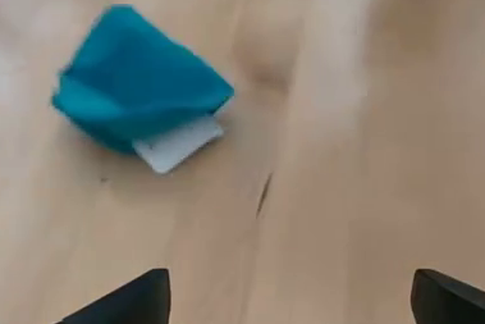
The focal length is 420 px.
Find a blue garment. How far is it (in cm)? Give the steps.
Pixel: (140, 87)
Edges: (103, 141), (175, 43)
Apparent size = sqrt((175 - 103)^2 + (141 - 43)^2) = 122 px
Real size ≈ 7.0 cm
Depth = focal length * real size / apparent size = 420 * 7.0 / 122 = 24.1 cm
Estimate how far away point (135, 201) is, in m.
0.243
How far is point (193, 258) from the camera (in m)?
0.228
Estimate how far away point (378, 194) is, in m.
0.258
